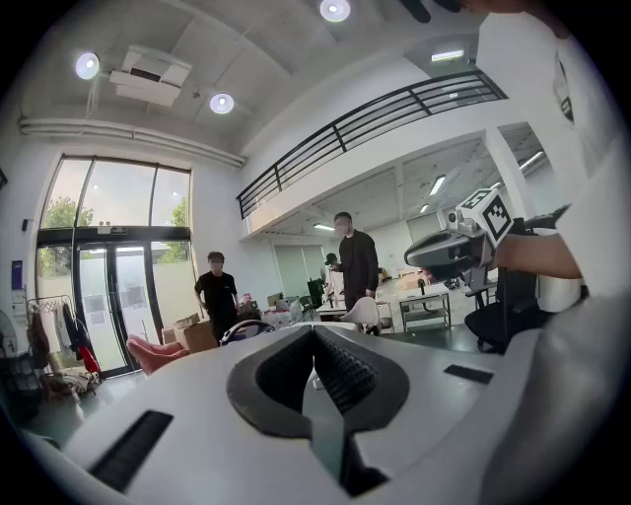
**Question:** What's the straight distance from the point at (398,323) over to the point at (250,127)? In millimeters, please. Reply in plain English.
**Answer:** A straight line from the point at (398,323) to the point at (250,127) would be 6119 millimeters long.

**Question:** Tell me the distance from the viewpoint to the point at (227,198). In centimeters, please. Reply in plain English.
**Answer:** Measured from the camera, the point at (227,198) is 367.1 centimeters away.

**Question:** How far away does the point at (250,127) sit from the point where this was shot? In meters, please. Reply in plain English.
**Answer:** The distance from the camera to the point at (250,127) is 3.342 meters.

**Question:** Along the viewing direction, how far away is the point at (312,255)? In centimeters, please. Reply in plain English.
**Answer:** Along the camera's viewing axis, the point at (312,255) is 630.3 centimeters out.

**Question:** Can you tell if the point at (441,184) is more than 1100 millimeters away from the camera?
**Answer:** Yep.

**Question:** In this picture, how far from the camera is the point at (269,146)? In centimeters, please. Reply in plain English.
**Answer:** From the viewpoint of this photo, the point at (269,146) is 329.9 centimeters away.

